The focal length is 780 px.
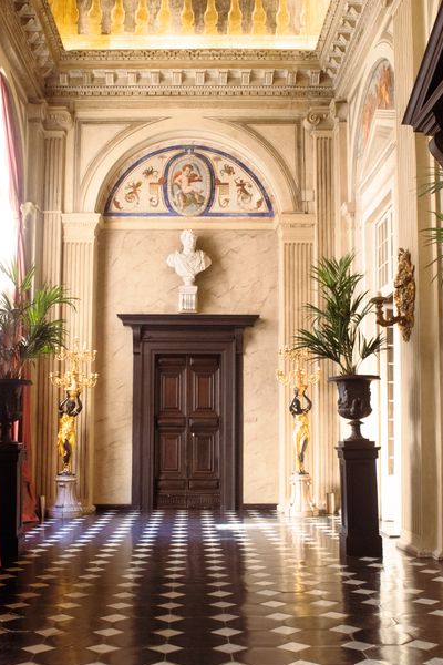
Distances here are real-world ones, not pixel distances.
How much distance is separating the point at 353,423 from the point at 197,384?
4759mm

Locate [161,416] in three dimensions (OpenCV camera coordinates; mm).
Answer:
(-901, 1247, 11492)

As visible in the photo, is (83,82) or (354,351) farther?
(83,82)

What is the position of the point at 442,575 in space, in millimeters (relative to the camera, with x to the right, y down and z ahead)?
(1660, 1831, 5863)

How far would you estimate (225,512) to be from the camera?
1085 centimetres

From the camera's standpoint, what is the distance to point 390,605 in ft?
16.0

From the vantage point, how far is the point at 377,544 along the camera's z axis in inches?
268

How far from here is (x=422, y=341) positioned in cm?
703

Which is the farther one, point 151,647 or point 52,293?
point 52,293

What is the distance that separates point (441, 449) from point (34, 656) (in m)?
4.22

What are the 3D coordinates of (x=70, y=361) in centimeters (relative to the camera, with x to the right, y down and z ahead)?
(-211, 41, 1075)

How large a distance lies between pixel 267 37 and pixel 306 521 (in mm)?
7058

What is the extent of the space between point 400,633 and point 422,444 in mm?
2918

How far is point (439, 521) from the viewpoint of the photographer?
669 centimetres

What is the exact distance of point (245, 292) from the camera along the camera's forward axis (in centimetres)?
1167

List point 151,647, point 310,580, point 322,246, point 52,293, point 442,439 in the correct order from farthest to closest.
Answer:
point 322,246 > point 52,293 > point 442,439 > point 310,580 > point 151,647

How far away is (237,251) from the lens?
1176 centimetres

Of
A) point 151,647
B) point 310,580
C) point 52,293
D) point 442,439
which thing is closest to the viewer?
point 151,647

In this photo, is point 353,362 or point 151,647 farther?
point 353,362

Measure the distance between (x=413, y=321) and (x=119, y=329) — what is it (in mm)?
5401

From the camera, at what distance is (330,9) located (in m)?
10.0

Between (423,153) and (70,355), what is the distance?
546 cm

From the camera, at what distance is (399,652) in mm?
3839
